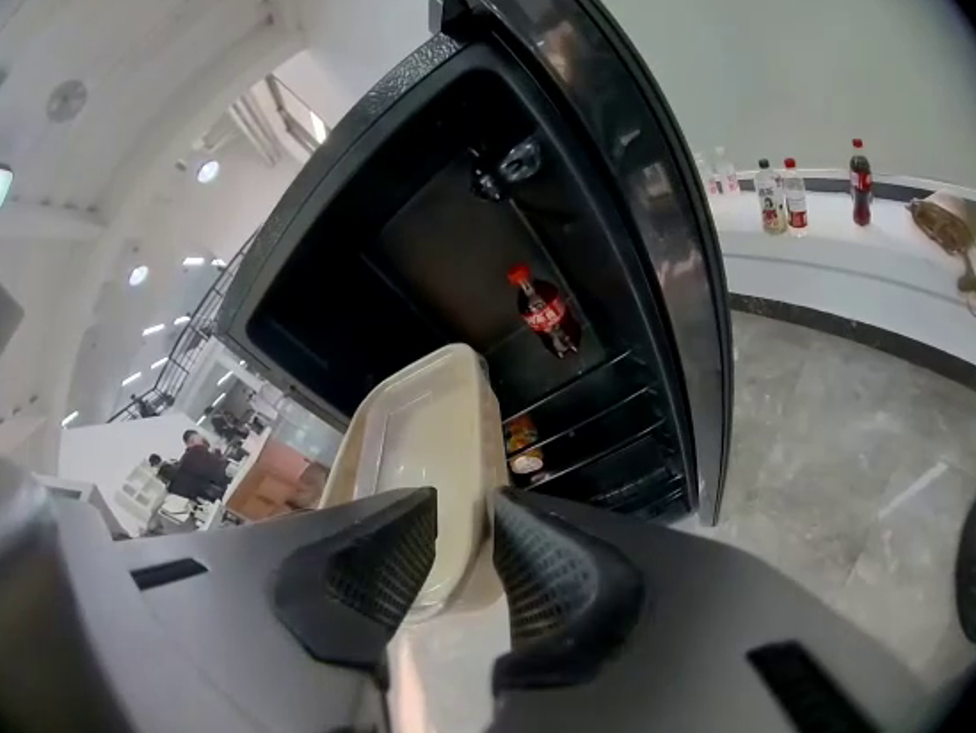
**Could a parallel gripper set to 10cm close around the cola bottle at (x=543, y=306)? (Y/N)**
Y

